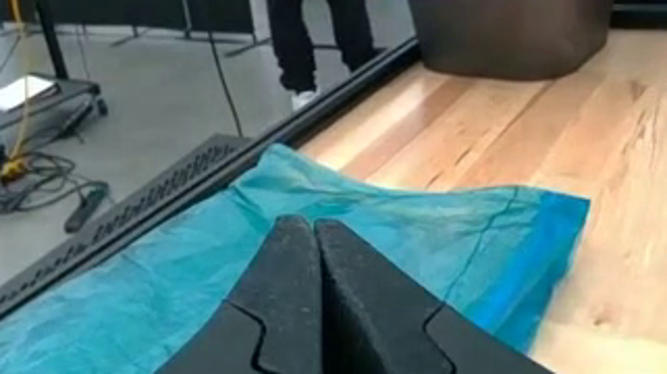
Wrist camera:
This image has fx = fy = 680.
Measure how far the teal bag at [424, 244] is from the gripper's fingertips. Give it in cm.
roughly 25.3cm

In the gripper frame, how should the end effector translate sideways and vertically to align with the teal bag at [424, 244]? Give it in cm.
7.3cm right, then 11.6cm down

